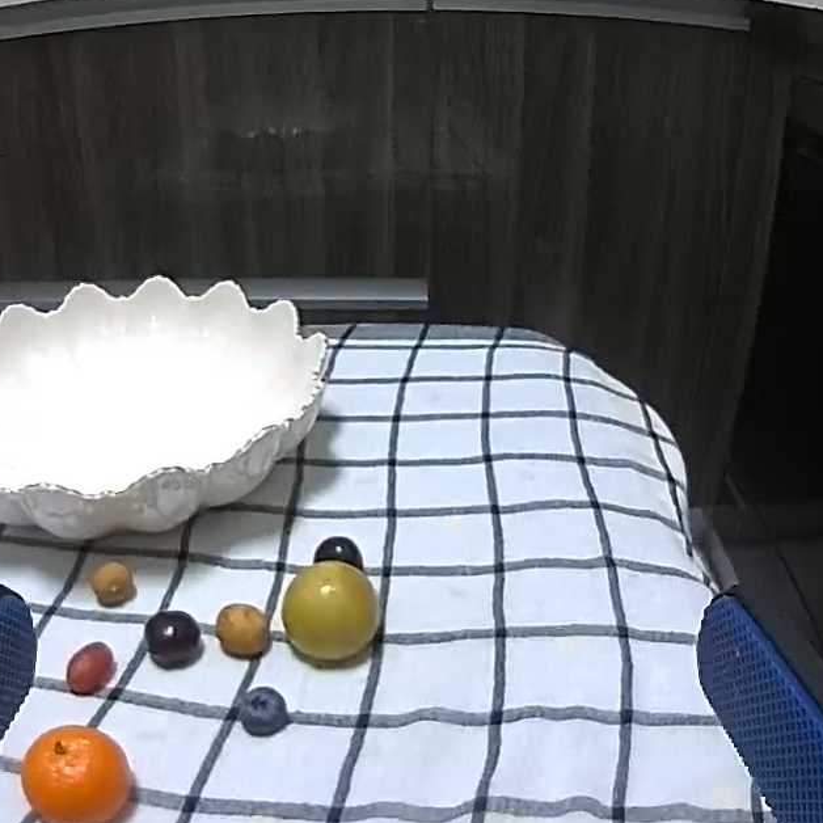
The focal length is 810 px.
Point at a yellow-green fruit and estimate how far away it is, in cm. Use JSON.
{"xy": [330, 613], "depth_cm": 36.3}
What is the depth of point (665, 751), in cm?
30.4
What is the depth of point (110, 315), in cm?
63.1
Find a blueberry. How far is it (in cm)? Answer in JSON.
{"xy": [265, 712], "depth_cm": 33.2}
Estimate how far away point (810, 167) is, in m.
0.73
